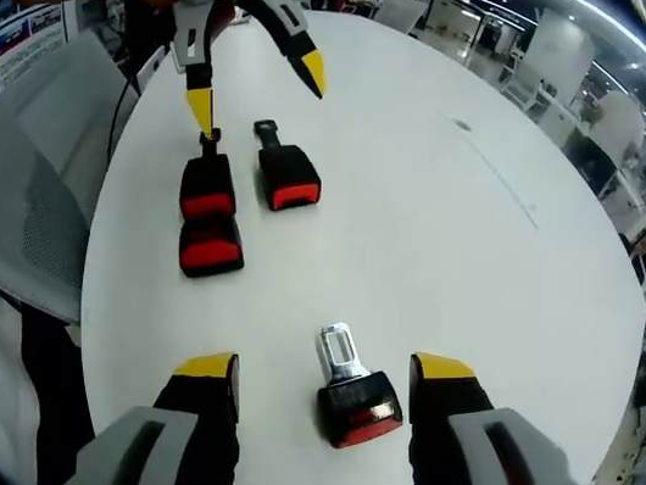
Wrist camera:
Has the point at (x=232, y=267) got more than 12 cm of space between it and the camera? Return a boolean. True
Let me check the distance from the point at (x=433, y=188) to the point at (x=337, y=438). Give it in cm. 31.4
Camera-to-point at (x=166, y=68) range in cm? 46.6
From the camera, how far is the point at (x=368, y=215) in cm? 27.3
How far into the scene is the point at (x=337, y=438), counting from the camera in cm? 13.1
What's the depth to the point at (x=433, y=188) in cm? 32.7
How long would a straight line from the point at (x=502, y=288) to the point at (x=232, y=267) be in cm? 29.4
